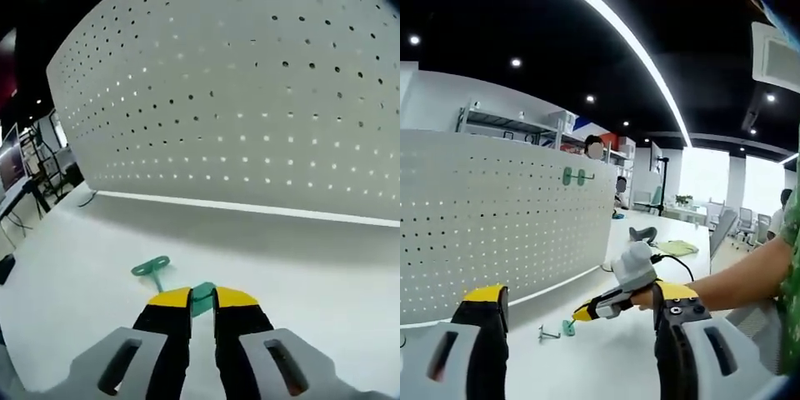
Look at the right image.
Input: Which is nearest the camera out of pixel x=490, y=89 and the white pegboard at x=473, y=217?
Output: white pegboard at x=473, y=217
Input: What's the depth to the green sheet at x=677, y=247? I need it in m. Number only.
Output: 0.92
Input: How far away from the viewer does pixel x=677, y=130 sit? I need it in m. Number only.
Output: 4.77
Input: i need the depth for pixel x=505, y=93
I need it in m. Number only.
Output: 2.25
